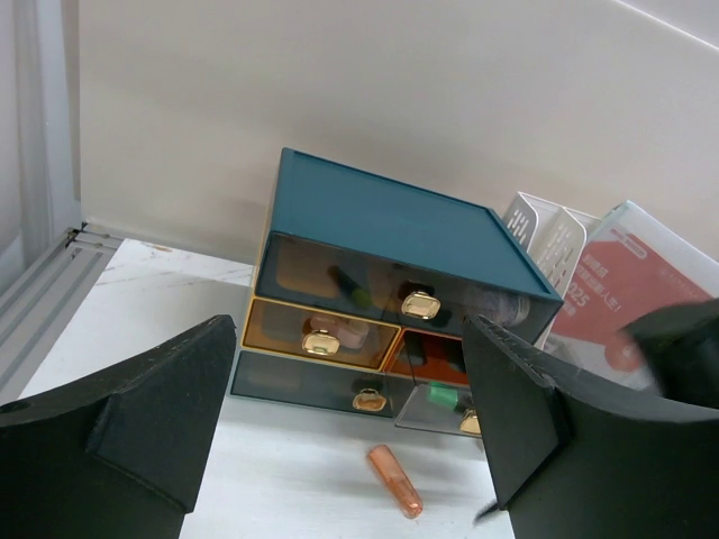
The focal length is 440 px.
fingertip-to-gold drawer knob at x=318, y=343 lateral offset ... Left 4 cm
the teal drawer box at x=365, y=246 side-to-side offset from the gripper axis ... Right 1 cm
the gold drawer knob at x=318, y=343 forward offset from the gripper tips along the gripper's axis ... 16 cm
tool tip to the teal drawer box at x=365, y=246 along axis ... 21 cm
